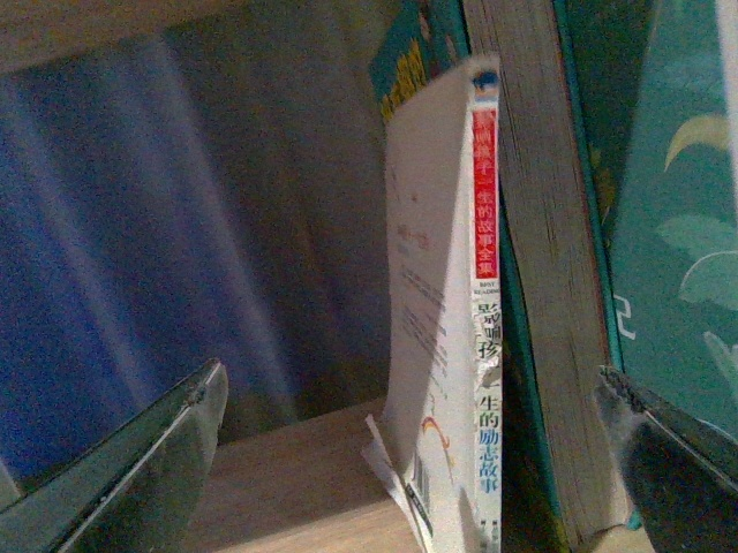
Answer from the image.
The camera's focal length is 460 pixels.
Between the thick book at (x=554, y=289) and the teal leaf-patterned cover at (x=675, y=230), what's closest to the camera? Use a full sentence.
Comparing the thick book at (x=554, y=289) with the teal leaf-patterned cover at (x=675, y=230), the nearer to the camera is the teal leaf-patterned cover.

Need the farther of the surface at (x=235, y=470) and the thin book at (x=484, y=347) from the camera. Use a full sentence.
Of the pair the surface at (x=235, y=470) and the thin book at (x=484, y=347), the one farther out is the surface at (x=235, y=470).

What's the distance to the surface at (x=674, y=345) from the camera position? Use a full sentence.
The surface at (x=674, y=345) sits 145 millimeters from the camera.

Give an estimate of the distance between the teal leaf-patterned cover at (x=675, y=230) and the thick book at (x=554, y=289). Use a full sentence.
Going straight from the teal leaf-patterned cover at (x=675, y=230) to the thick book at (x=554, y=289) covers 48 millimeters.

